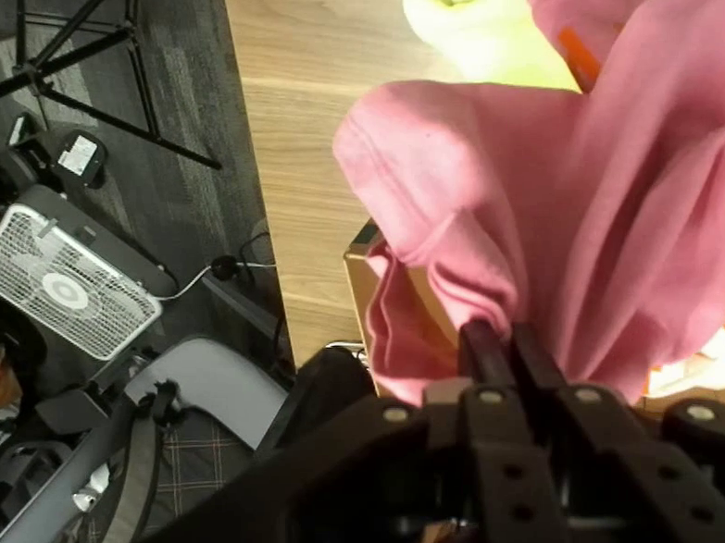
The camera's distance to point [223, 78] comes out to 1.6 meters.
A straight line from point [340, 64] to point [220, 14] would be 1.0 meters long.
The camera is separated from point [37, 464] by 2.2 meters.
